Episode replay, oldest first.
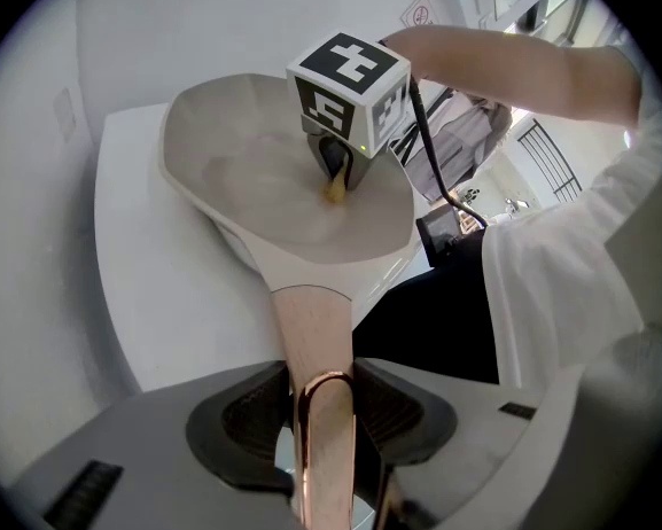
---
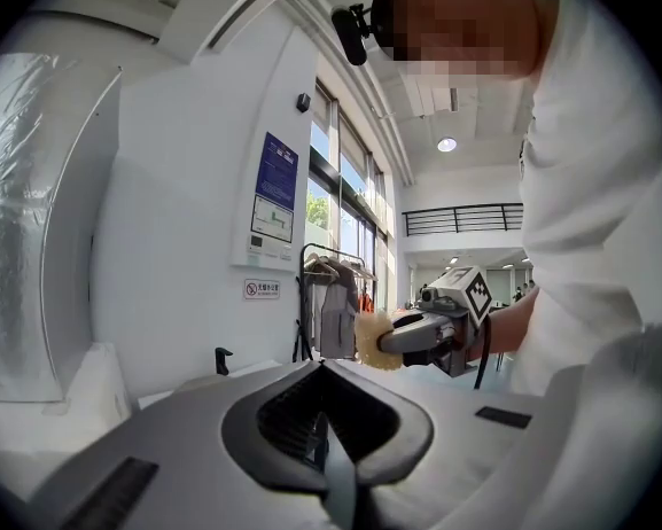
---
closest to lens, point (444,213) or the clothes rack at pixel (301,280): The clothes rack at pixel (301,280).
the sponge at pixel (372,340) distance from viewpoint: 8.2 in.
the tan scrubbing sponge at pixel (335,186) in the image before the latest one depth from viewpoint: 9.8 in.
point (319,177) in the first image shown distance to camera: 10.3 in.
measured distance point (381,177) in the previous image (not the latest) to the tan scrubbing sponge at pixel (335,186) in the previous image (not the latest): 3.1 in.
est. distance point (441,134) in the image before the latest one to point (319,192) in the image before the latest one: 36.9 in.
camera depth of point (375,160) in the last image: 161.9 in.
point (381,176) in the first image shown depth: 10.2 in.
